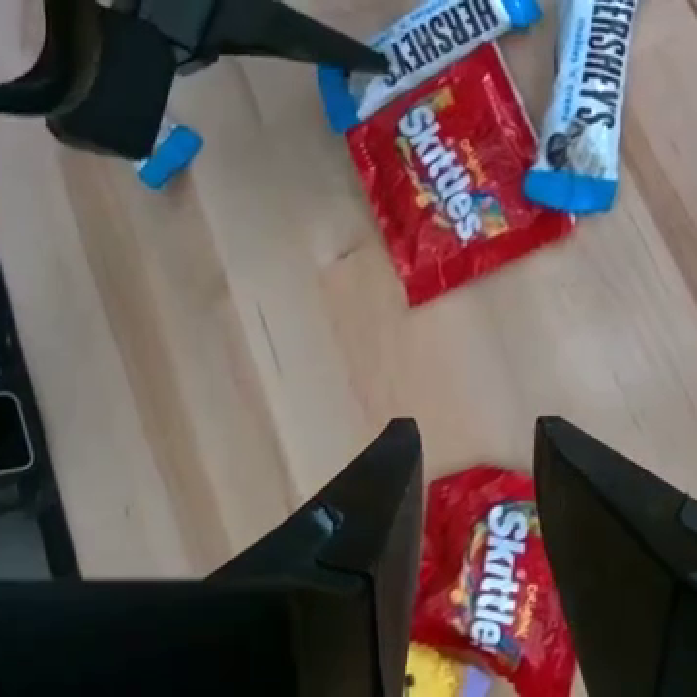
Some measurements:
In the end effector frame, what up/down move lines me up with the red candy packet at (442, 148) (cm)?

Up by 4.1 cm.

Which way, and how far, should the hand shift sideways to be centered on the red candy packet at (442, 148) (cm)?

Left by 0.7 cm.

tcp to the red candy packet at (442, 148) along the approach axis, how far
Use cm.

Approximately 16.3 cm.

